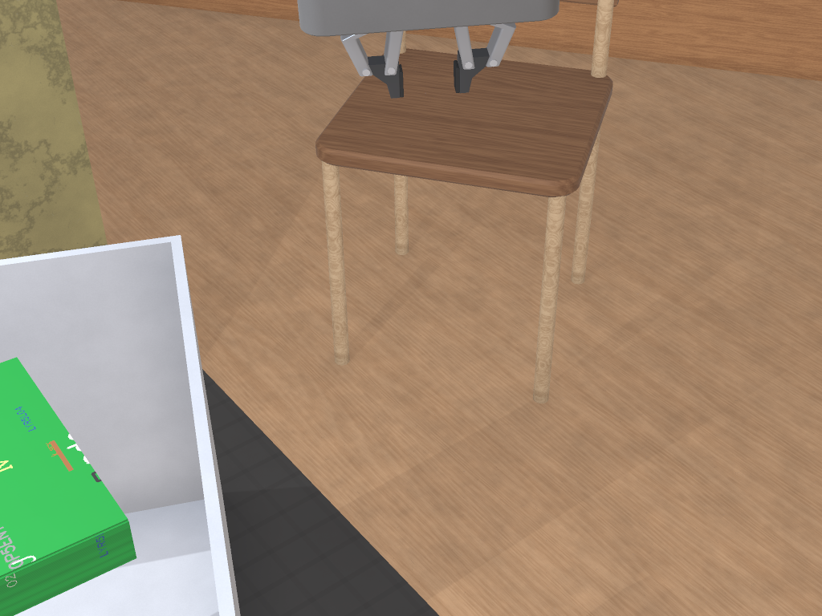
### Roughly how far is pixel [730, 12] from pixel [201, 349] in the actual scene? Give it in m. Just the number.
1.8

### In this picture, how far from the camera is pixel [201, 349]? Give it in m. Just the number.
2.1

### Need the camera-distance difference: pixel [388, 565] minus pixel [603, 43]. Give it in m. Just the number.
-1.2

